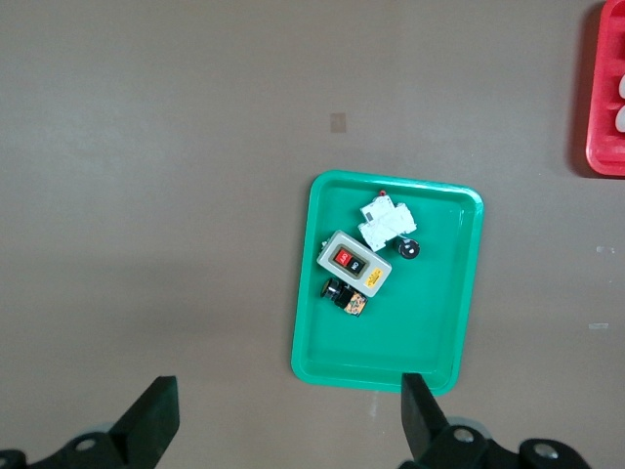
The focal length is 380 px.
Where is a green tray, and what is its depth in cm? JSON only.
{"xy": [411, 327], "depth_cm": 60.7}
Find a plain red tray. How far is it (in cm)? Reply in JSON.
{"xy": [606, 142], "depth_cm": 58.5}
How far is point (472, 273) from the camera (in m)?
0.58
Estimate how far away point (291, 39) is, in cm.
56.1
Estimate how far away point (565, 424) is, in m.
0.63
